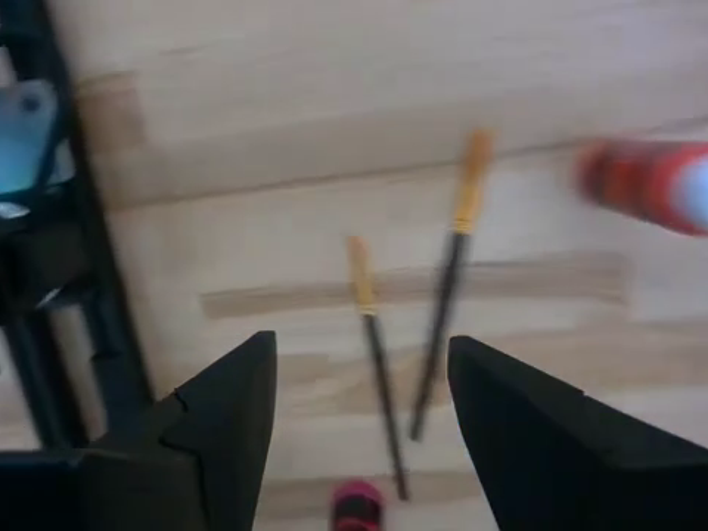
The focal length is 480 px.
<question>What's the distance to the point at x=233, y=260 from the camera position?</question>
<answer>~266 millimeters.</answer>
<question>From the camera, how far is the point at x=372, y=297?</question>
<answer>~269 millimeters.</answer>
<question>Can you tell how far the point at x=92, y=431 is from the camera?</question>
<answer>~282 millimeters.</answer>
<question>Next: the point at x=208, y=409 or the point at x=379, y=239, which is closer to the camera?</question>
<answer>The point at x=208, y=409.</answer>
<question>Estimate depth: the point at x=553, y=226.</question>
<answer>~256 millimeters.</answer>
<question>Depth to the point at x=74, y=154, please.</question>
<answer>~234 millimeters.</answer>
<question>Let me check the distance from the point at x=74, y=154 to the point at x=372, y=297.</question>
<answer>~174 millimeters.</answer>
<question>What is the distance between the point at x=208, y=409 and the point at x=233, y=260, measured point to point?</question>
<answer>~205 millimeters.</answer>
